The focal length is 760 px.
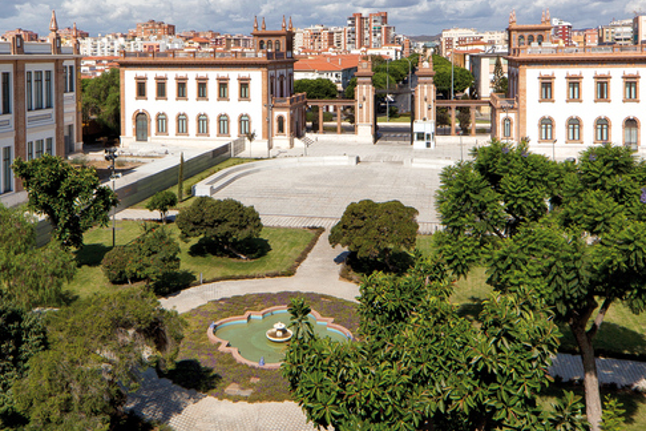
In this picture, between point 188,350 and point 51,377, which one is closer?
point 51,377

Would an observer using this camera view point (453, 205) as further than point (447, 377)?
Yes

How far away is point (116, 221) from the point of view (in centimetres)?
4256

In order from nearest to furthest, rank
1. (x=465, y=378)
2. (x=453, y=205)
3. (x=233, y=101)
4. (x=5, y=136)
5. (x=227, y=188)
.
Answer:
(x=465, y=378) < (x=453, y=205) < (x=5, y=136) < (x=227, y=188) < (x=233, y=101)

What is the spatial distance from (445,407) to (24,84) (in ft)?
115

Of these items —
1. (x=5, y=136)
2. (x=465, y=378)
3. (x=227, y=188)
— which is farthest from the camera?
(x=227, y=188)

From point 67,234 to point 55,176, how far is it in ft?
8.44

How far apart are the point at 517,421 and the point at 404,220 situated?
811 inches

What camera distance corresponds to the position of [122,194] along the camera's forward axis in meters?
45.7

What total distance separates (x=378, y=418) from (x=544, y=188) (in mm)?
11347

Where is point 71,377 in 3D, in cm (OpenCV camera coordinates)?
(-585, 375, 1740)

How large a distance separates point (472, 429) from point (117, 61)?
226 feet

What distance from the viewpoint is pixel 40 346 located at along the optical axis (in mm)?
18803

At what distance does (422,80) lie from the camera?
74826 millimetres

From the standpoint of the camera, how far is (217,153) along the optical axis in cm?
6526

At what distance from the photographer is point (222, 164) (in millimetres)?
65111

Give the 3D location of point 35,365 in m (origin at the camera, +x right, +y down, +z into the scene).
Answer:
(-6.81, 3.54, 17.68)

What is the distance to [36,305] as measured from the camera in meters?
22.1

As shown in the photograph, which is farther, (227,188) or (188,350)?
(227,188)

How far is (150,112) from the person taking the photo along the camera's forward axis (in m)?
74.2

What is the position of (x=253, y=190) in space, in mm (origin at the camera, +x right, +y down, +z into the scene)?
(-4843, -1706, 52280)

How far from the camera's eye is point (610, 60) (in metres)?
67.2

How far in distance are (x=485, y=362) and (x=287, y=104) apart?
62.3m
